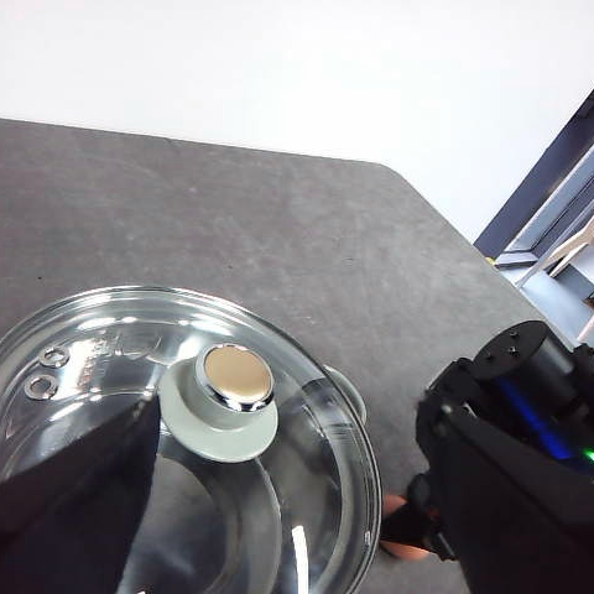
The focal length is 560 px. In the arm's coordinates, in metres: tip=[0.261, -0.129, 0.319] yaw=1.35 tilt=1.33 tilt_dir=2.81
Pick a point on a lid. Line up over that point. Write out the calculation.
Lid: pixel (172, 410)
Spot straight below the gripper: below the picture
Error right in the picture ≈ -0.009 m
Error up in the picture ≈ 0.112 m
Picture right, in the arm's axes = (cos(yaw), sin(yaw)) = (cos(1.35), sin(1.35)) = (0.219, 0.976)
Picture up, in the arm's axes = (-sin(yaw), cos(yaw)) = (-0.976, 0.219)
Move = error right × picture right + error up × picture up = -0.009 × (0.219, 0.976) + 0.112 × (-0.976, 0.219) = (-0.111, 0.016) m
Target = tip + move = (0.261, -0.129) + (-0.111, 0.016) = (0.150, -0.113) m
Distance to move = √((-0.111)² + 0.016²) = 0.112 m
Already lined up (within 0.02 m)? 0.112 ≥ 0.02, so no
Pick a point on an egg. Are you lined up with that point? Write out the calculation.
Egg: pixel (408, 551)
Spot straight below the gripper: below the picture
Error right in the picture ≈ 0.232 m
Error up in the picture ≈ 0.171 m
Picture right, in the arm's axes = (cos(yaw), sin(yaw)) = (cos(1.35), sin(1.35)) = (0.219, 0.976)
Picture up, in the arm's axes = (-sin(yaw), cos(yaw)) = (-0.976, 0.219)
Move = error right × picture right + error up × picture up = 0.232 × (0.219, 0.976) + 0.171 × (-0.976, 0.219) = (-0.116, 0.264) m
Target = tip + move = (0.261, -0.129) + (-0.116, 0.264) = (0.145, 0.135) m
Distance to move = √((-0.116)² + 0.264²) = 0.288 m
Lined up (within 0.02 m)? 0.288 ≥ 0.02, so no
